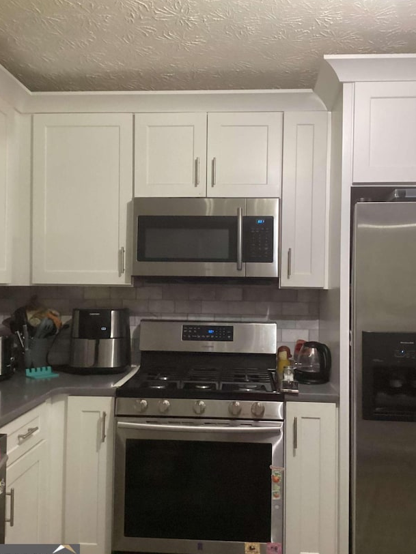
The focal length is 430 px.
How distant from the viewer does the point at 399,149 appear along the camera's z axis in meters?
1.92

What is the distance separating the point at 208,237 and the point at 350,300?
77 centimetres

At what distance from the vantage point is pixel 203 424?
6.27 feet

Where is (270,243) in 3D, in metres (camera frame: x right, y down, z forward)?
(0.31, -0.17, 2.16)

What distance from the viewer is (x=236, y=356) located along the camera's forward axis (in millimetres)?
2382

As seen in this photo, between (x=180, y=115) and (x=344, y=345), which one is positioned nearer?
(x=344, y=345)

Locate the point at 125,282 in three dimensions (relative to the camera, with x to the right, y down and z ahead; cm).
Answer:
(-43, 3, 225)

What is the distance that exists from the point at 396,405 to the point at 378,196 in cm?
94

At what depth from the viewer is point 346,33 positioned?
1734mm

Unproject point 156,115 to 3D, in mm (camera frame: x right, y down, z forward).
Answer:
(-269, -838, 2239)

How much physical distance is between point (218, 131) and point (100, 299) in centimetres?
119

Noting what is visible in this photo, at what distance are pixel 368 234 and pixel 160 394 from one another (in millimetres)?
1145

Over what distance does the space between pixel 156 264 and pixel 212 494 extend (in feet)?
3.65

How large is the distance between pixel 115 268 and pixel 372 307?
1.27m

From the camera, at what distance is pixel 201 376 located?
2203 mm

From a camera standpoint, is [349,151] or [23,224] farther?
[23,224]

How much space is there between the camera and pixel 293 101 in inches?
85.5

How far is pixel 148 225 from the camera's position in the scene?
86.7 inches

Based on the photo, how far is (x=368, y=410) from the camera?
1.79 m

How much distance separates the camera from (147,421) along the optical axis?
1.92m

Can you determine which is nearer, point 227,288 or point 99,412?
point 99,412
